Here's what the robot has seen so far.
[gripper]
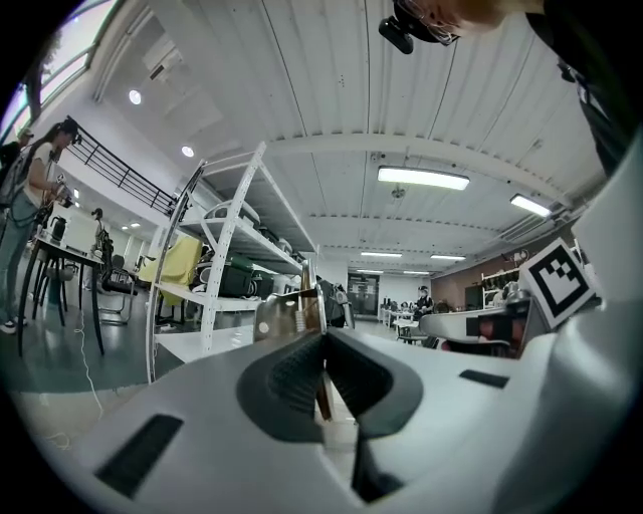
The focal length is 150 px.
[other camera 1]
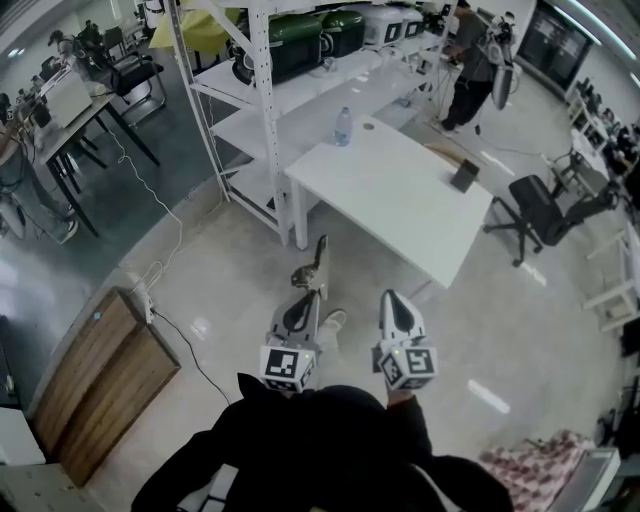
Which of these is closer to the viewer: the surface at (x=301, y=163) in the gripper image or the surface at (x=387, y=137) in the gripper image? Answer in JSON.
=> {"value": "surface at (x=387, y=137) in the gripper image"}
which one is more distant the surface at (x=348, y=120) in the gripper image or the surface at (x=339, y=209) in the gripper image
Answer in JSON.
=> {"value": "surface at (x=339, y=209) in the gripper image"}
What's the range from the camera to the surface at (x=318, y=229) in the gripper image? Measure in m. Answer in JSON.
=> {"value_m": 3.96}
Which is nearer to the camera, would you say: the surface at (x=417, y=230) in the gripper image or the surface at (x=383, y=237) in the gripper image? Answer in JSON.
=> {"value": "surface at (x=417, y=230) in the gripper image"}
